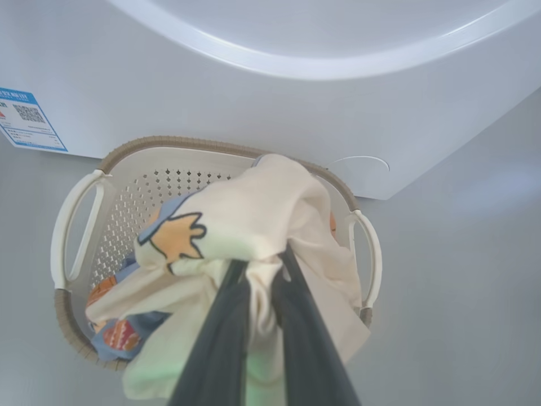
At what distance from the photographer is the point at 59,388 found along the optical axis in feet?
0.946

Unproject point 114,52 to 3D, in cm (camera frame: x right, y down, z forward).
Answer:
(-13.4, -12.9, 23.2)

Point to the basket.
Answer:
[80, 214]

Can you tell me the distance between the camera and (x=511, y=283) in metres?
0.520

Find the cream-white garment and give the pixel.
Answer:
[249,214]

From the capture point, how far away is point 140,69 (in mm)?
249

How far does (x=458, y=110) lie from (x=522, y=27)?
0.309ft

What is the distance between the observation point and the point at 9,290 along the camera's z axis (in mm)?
311

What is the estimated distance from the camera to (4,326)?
0.971ft

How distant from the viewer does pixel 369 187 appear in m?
0.460

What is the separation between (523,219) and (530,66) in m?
0.532

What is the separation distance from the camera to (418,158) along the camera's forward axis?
1.248ft

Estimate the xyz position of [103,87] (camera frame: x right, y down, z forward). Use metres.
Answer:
(-0.163, -0.112, 0.266)

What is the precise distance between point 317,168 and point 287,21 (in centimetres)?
16.0

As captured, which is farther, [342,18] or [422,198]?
[422,198]

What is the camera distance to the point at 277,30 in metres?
0.236

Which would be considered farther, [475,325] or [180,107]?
[475,325]

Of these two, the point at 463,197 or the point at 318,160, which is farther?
the point at 463,197

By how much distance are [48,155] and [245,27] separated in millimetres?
341

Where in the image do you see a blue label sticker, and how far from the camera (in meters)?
(17,115), 0.296 meters
